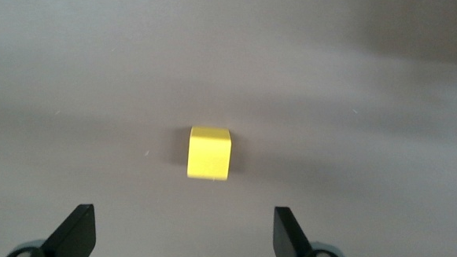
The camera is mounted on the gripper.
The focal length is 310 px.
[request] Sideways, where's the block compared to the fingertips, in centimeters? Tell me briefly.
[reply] From here, 1.5cm to the right.
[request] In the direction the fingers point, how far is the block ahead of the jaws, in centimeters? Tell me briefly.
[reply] 20.2cm more.
